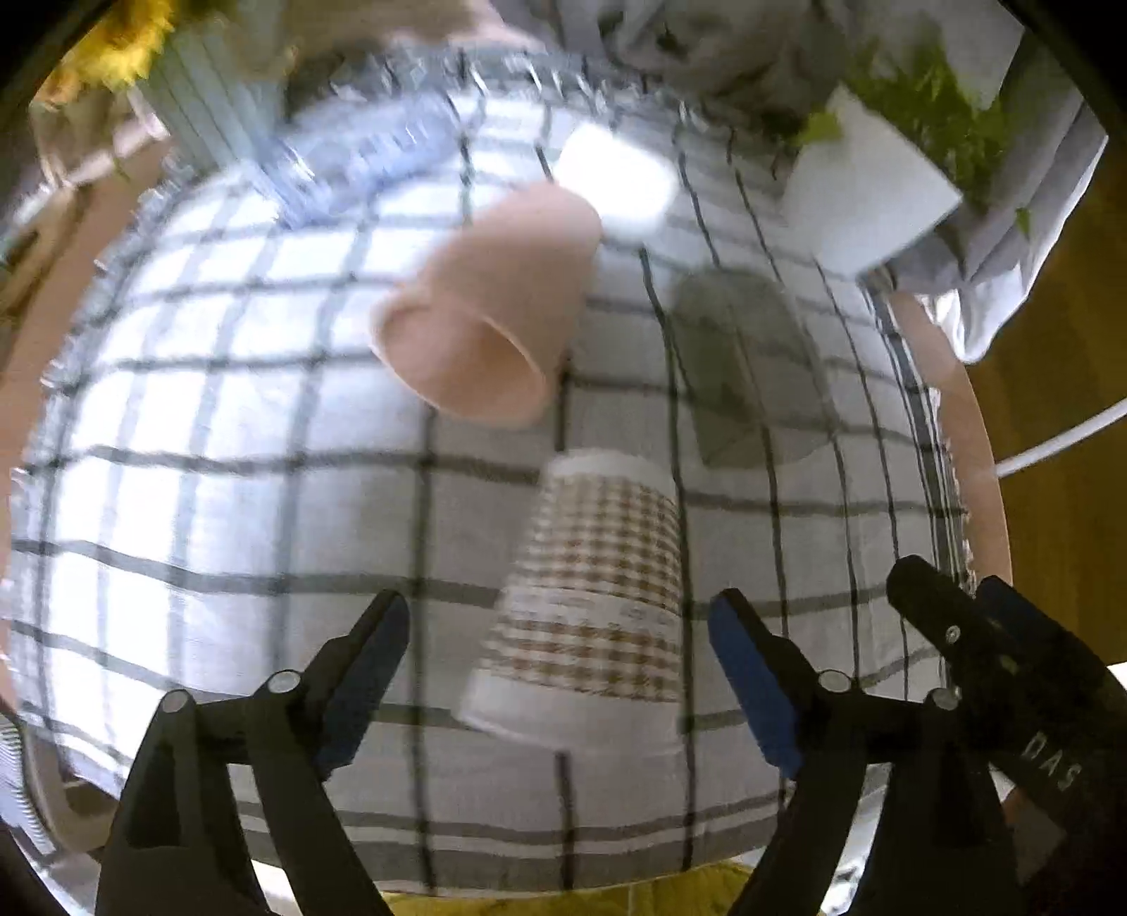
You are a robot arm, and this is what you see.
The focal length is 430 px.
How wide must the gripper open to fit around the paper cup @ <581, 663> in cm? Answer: 5.6
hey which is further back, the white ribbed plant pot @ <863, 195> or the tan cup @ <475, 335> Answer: white ribbed plant pot
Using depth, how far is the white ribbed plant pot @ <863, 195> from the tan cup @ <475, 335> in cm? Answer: 32.7
